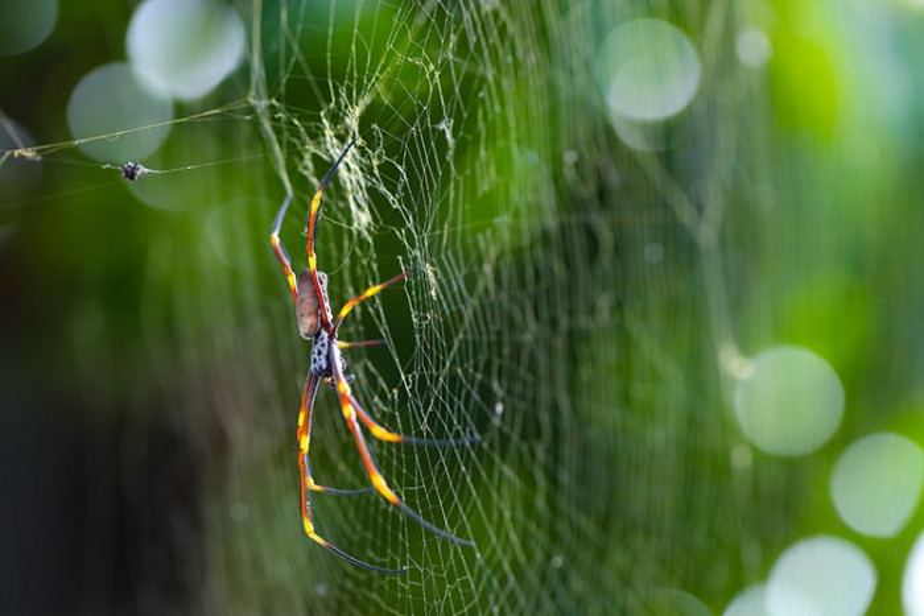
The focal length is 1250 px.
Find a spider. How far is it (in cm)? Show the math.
Position in the image: (337, 380)
Edges: (289, 194), (380, 570)
Size in the image = sqrt((380 - 289)^2 + (570 - 194)^2) = 387 px
Physical size: about 10.2 cm
Distance = focal length * physical size / size in the image = 1250 * 10.2 / 387 = 32.9 cm
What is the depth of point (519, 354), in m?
0.475
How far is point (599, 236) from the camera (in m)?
0.485
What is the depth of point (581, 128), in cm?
46.9
